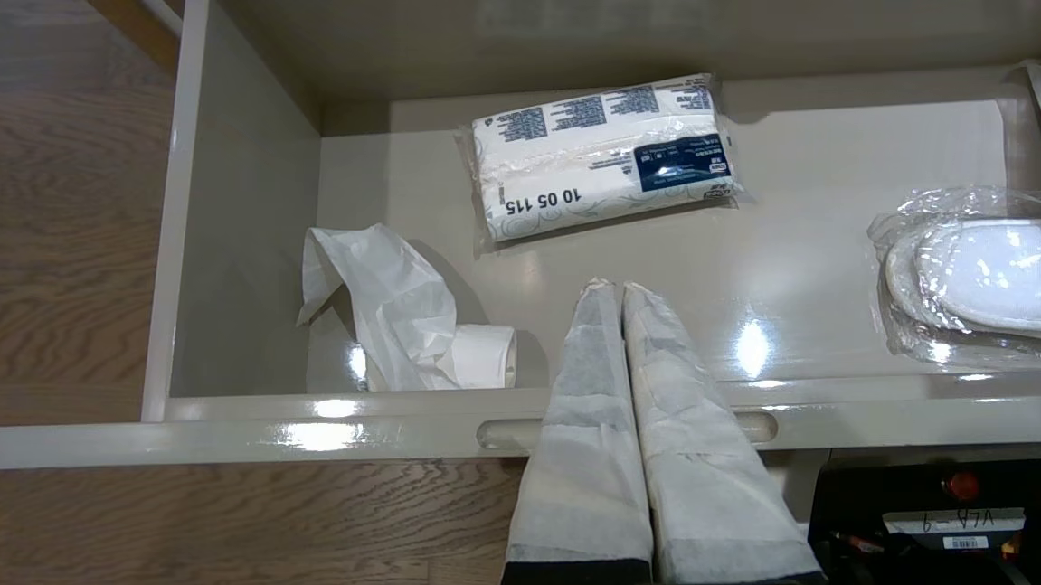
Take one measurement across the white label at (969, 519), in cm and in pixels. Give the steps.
Actual size: about 13.2 cm
Opposite edges: (884, 524), (1024, 517)
Size in the image = sqrt((1024 - 884)^2 + (524 - 517)^2) = 140 px
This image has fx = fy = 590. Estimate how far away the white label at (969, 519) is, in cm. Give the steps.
Depth = focal length * actual size / size in the image = 590 * 13.2 / 140 = 55.6 cm
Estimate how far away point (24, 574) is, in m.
0.836
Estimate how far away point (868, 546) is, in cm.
56.1
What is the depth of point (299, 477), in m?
0.836
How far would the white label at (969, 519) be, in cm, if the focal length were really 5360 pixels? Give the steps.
Depth = focal length * actual size / size in the image = 5360 * 13.2 / 140 = 505.4 cm
